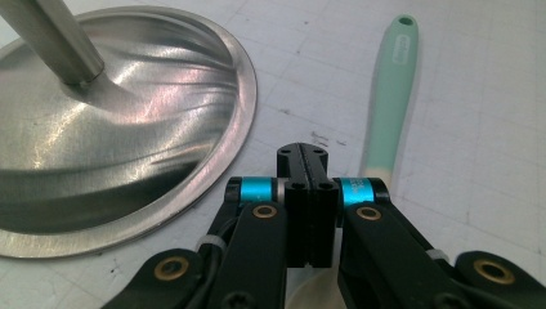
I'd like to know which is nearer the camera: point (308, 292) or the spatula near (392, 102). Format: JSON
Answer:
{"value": "point (308, 292)"}
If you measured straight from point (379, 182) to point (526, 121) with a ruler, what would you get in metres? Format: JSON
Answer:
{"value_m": 0.103}
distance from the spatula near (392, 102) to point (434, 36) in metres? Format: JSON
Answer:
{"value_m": 0.064}
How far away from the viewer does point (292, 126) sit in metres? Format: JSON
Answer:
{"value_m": 0.127}
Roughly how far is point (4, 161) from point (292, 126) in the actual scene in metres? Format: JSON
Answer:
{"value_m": 0.119}
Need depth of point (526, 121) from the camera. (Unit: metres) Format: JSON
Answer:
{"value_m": 0.129}
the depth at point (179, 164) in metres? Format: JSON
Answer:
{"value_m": 0.114}
